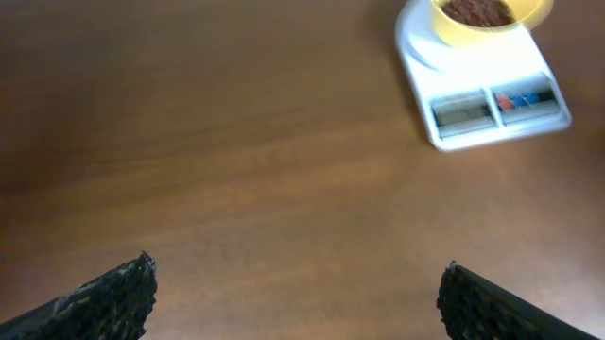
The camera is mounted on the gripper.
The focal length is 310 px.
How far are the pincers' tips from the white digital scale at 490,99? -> I'd put it at 362 millimeters.
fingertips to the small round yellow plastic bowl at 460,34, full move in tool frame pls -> Go 170 millimeters right, 60 millimeters up and 289 millimeters forward.
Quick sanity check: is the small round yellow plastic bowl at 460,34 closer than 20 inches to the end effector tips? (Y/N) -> Y
